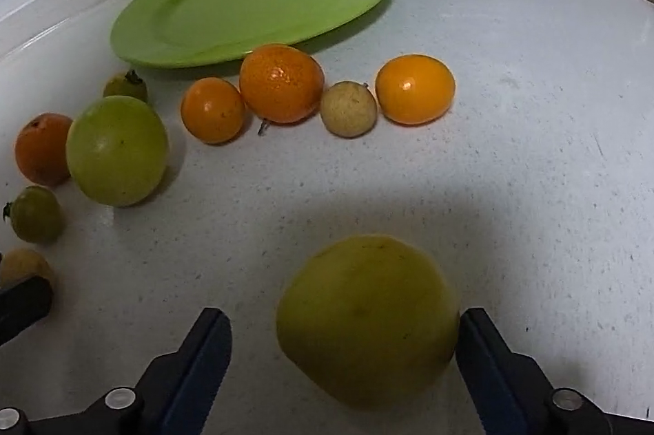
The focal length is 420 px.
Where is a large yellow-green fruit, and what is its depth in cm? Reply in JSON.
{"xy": [369, 317], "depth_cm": 9.3}
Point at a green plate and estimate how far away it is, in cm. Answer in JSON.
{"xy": [235, 1], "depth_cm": 30.1}
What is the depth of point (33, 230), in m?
0.16
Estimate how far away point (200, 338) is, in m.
0.09
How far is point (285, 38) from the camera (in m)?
0.23
